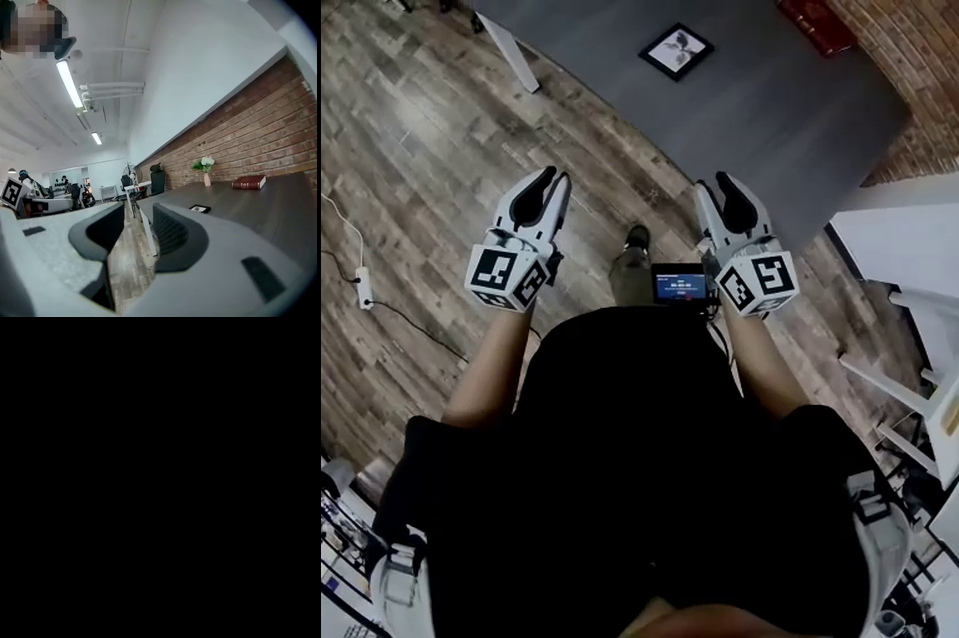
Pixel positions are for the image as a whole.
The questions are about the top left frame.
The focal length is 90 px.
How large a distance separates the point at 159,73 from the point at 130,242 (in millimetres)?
2774

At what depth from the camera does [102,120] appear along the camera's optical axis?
2668 millimetres

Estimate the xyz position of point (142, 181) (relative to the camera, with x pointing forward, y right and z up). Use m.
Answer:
(4.069, -0.692, -1.019)

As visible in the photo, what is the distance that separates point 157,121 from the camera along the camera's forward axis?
63.97 inches

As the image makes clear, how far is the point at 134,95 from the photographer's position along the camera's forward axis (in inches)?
73.92

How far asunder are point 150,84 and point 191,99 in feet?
3.779

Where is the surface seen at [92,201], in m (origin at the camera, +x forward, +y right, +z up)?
(3.257, -2.843, -1.946)

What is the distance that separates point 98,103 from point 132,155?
2.735 m

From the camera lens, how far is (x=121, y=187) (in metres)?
4.569

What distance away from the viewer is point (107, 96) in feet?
5.400

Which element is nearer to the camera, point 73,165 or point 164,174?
point 164,174

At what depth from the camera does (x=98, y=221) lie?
0.060 m

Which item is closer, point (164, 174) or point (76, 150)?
point (164, 174)

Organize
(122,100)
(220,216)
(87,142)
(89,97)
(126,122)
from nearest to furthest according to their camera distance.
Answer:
(220,216), (89,97), (122,100), (126,122), (87,142)

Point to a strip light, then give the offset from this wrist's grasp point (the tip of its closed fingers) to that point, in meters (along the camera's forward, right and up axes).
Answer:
(69, 84), offset (0.857, -1.567, 1.500)

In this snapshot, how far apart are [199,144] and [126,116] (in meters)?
2.998

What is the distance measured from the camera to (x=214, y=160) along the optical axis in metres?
0.984

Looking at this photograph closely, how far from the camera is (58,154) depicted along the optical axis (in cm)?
323.4
